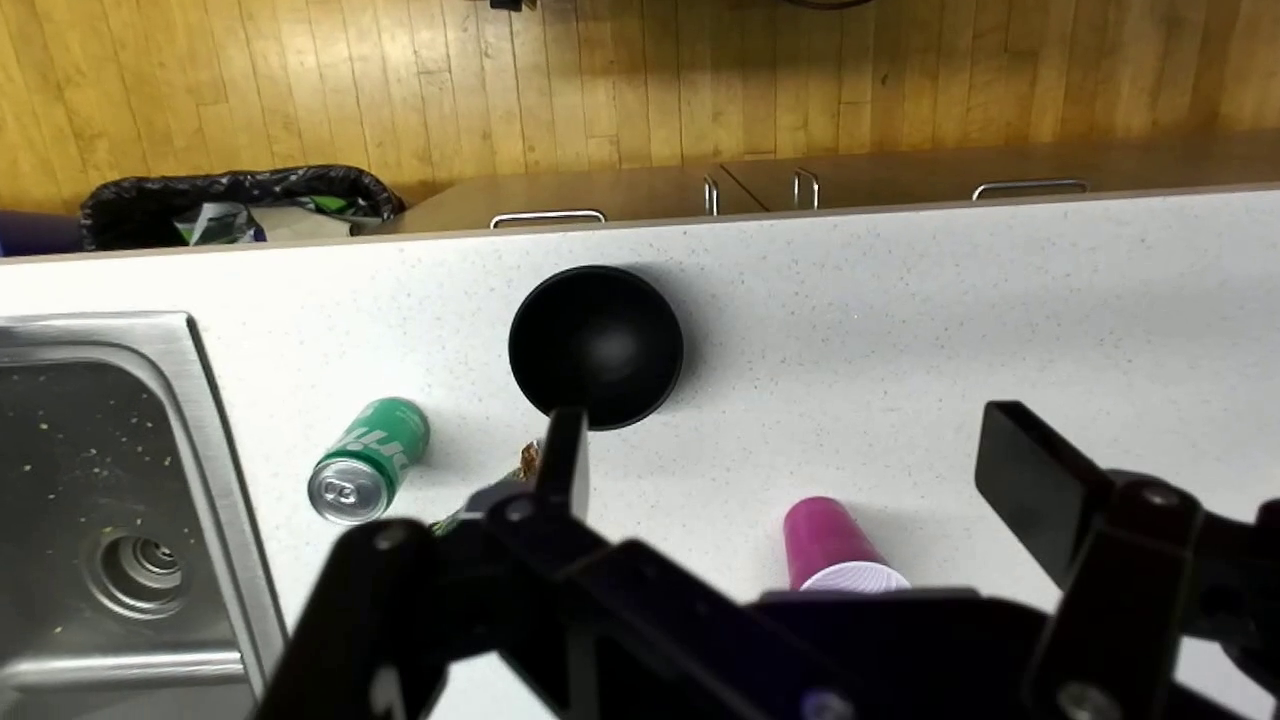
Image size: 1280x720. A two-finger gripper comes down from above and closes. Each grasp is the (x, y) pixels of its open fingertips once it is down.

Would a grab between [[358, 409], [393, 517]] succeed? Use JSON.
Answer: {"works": true}

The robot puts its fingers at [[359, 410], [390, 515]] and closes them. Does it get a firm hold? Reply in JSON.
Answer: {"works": true}

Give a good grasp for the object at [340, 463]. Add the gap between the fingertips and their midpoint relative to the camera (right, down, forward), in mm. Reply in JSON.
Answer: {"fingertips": [[321, 437], [413, 488]], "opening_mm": 74, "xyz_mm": [-200, 74, 530]}

